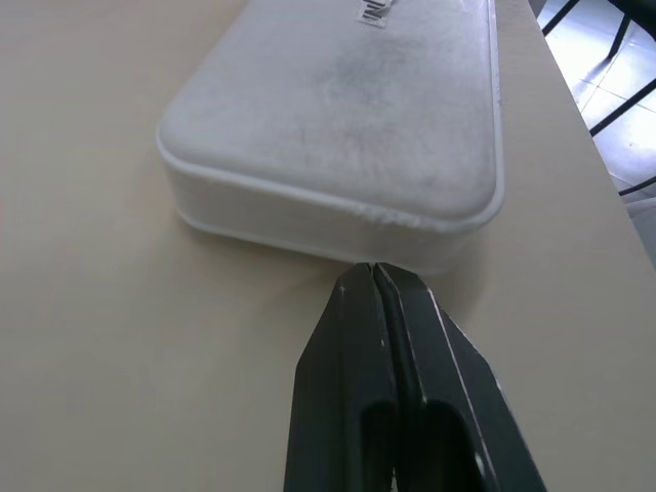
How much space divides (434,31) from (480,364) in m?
0.112

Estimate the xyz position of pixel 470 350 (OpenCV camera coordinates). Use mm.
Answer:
(23, 16, 65)

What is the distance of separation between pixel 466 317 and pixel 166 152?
90 millimetres

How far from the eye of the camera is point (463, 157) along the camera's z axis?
0.098 meters

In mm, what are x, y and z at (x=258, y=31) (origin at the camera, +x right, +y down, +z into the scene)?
(-21, -65, 120)

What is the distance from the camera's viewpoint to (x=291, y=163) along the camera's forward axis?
9.2cm

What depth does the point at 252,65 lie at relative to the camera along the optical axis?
0.362 ft

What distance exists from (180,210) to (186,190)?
1.1 cm

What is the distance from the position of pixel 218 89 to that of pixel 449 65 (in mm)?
68

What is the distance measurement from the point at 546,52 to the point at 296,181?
0.206m

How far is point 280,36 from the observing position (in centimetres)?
11.9

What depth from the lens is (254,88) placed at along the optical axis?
105 millimetres

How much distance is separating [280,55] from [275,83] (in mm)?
13

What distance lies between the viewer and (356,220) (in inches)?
3.71

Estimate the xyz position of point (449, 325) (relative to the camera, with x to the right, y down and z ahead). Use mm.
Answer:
(21, 13, 68)

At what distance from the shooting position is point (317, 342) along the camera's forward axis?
0.228ft

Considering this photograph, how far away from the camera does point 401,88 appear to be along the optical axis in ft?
0.362

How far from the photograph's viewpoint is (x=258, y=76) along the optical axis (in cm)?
10.8
